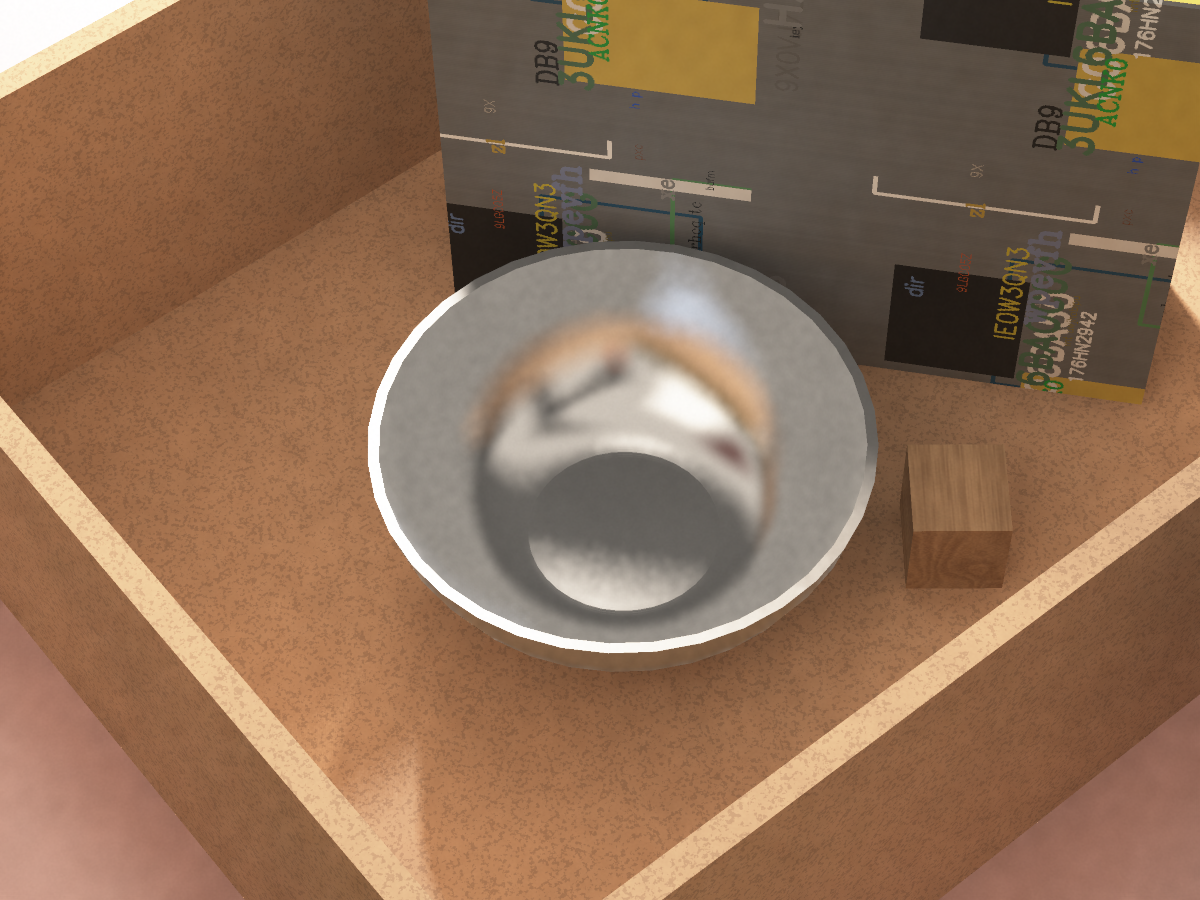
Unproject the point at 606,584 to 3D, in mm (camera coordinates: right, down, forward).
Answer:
(2, 38, 767)

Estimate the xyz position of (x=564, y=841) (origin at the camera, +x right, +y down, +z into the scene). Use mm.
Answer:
(-9, 104, 724)

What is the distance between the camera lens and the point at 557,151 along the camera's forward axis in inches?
30.07

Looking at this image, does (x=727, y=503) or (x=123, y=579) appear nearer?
(x=123, y=579)

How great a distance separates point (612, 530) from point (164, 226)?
6.34 inches

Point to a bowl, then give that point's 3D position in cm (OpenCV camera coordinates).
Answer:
[622,453], at (0.7, 0.1, 79.3)

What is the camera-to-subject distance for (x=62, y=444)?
2.635 ft

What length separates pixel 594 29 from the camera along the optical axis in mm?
722

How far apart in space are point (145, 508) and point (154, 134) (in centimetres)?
10.7

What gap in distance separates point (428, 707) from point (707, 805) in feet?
0.268

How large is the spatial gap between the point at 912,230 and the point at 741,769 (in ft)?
0.516

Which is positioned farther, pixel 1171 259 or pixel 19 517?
pixel 1171 259

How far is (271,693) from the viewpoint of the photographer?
75.2 centimetres

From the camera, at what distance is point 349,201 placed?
85.5 cm

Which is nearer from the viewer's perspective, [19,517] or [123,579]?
[123,579]

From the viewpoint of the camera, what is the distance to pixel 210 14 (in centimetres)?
75.7

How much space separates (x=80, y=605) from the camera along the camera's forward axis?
0.684 m

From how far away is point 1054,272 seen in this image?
0.765 metres
